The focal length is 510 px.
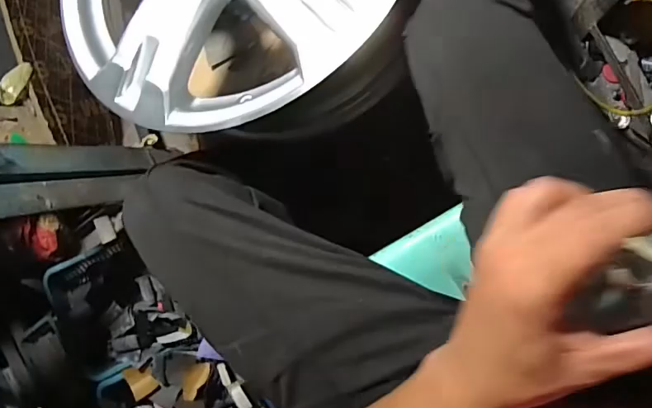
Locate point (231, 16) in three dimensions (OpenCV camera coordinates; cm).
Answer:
(-15.2, -26.8, 71.4)

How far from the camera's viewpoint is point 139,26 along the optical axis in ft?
1.749

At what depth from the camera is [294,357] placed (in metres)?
0.442

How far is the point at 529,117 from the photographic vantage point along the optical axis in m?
0.384

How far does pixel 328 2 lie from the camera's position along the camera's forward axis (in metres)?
0.459

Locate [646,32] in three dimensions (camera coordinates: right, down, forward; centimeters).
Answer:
(53.7, -29.4, 70.6)

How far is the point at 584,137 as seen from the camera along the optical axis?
1.225 feet

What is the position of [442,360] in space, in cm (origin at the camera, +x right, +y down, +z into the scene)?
(6.3, 9.1, 27.7)

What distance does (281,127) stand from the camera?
26.20 inches

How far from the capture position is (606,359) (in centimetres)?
20.3

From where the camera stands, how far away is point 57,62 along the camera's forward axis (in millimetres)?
902

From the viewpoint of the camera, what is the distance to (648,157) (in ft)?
2.692
